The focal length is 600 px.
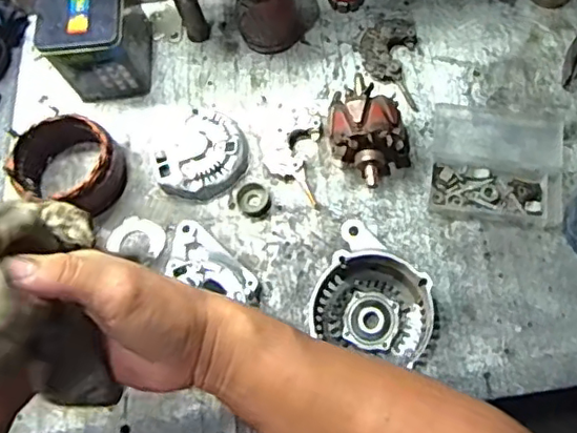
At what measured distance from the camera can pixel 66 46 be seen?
70.9 centimetres

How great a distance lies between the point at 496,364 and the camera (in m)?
0.661

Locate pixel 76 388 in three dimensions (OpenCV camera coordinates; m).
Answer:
(-0.130, 0.105, 0.421)

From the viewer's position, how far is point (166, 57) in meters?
0.839

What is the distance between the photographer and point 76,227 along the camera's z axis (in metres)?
0.448

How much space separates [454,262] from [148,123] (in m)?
0.431

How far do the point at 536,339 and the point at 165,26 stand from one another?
639 mm

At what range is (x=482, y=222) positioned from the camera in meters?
0.708

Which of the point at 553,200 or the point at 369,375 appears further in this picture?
the point at 553,200

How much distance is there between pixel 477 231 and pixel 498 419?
0.356 meters

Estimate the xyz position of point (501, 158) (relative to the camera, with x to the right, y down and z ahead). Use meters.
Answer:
(0.271, -0.073, 0.728)

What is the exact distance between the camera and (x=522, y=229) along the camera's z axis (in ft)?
2.303

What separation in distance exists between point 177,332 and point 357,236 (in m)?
0.350

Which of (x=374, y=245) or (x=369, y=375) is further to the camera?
(x=374, y=245)

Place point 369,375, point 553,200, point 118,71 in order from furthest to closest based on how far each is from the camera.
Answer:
point 118,71 → point 553,200 → point 369,375

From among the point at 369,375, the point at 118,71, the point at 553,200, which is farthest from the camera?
the point at 118,71

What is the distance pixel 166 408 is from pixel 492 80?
560 mm

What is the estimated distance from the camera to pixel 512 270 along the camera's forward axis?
692 millimetres

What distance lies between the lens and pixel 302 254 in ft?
2.387

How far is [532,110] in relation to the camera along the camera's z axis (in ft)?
2.460

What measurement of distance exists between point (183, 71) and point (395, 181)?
1.080 ft

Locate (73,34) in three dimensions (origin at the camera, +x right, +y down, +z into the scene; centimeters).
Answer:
(-25.1, -21.8, 72.7)
